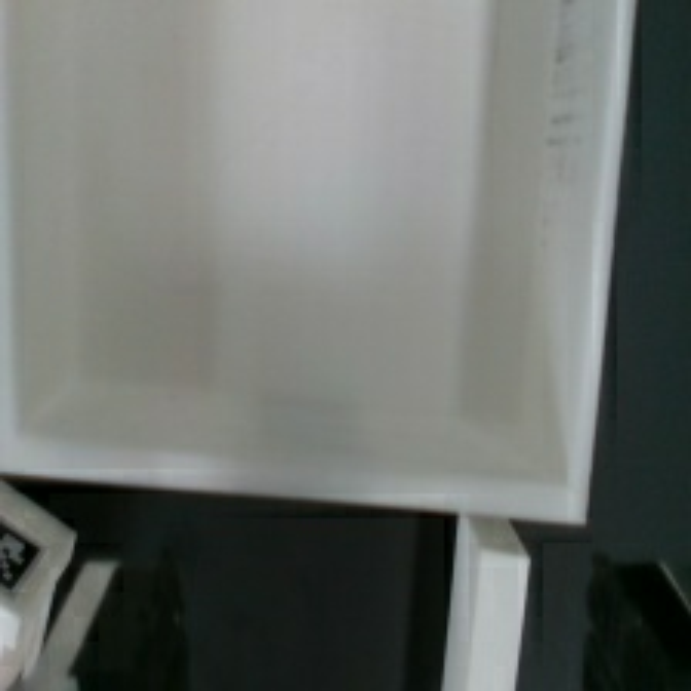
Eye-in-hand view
Question: Camera-wise, pixel (x=226, y=624) or pixel (x=7, y=566), which is closer?
Answer: pixel (x=7, y=566)

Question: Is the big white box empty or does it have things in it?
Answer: The part of the white box that can be seen is empty.

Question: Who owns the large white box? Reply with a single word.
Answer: Unknown

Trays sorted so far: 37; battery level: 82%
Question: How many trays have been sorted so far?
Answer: So far, 37 trays have been sorted.

Question: Give the depth of the white strip at (x=495, y=612) relative to the camera. (in centimetres) Leave out the unit.
Answer: 20.1

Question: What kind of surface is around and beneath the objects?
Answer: A dark, nearly black surface

